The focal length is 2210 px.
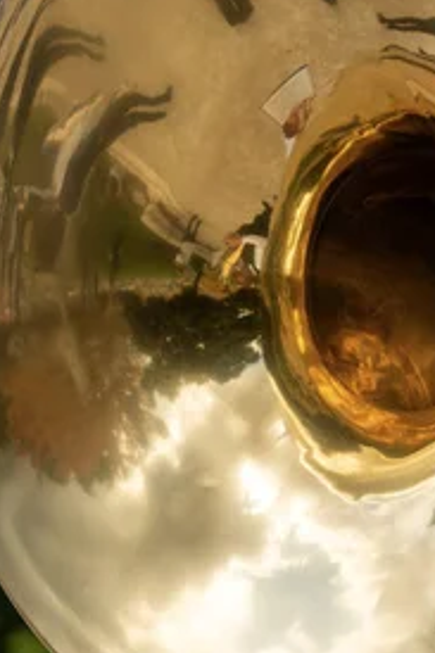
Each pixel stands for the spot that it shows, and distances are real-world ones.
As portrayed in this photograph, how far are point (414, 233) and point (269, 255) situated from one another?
0.14m

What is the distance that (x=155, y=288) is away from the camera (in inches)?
82.8

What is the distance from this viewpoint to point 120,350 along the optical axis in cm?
209

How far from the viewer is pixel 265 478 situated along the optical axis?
202 centimetres

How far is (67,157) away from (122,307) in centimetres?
15

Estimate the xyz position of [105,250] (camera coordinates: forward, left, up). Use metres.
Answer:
(2.11, 0.11, 0.07)

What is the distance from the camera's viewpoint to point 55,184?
6.91 feet

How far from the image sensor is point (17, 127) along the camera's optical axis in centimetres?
211

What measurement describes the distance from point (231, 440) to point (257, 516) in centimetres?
8

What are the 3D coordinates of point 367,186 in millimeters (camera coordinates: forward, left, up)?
(2089, -141, 132)

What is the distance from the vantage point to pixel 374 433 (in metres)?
2.00

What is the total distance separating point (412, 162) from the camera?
205 centimetres

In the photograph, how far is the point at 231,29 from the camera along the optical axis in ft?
6.76

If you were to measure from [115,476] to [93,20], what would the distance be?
1.42 ft

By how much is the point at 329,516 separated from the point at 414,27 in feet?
1.43

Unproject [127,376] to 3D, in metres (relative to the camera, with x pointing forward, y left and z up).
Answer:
(2.09, 0.08, -0.05)

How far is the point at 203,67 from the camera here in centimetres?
209

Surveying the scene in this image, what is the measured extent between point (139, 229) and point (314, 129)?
196 millimetres
